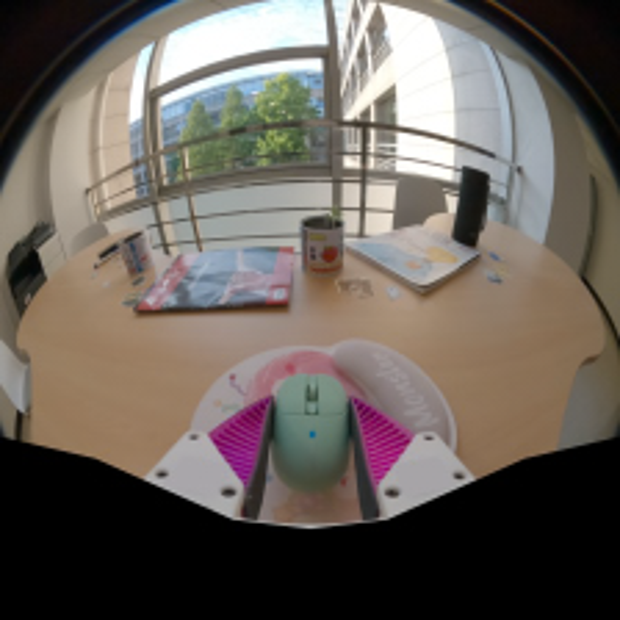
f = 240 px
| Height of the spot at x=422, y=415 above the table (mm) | 22 |
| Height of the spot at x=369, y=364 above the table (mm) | 19 |
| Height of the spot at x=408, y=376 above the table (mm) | 21 |
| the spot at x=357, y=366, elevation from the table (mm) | 15 |
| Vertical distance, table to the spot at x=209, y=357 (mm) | 0 |
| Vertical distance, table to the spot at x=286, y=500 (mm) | 0 |
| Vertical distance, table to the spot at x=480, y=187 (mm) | 168 |
